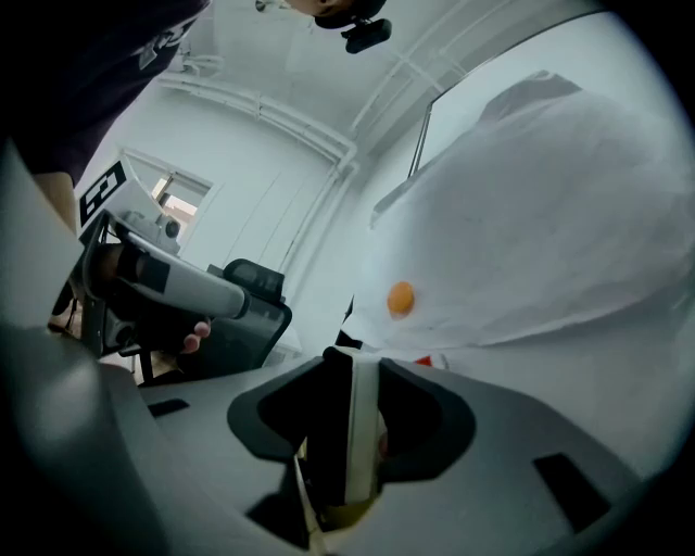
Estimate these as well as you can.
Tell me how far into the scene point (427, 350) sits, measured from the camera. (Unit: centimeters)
9.8 cm
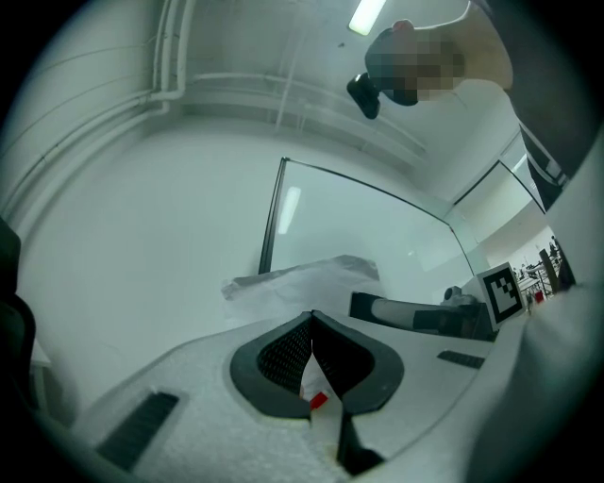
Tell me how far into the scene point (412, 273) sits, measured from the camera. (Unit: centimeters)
35.5 cm
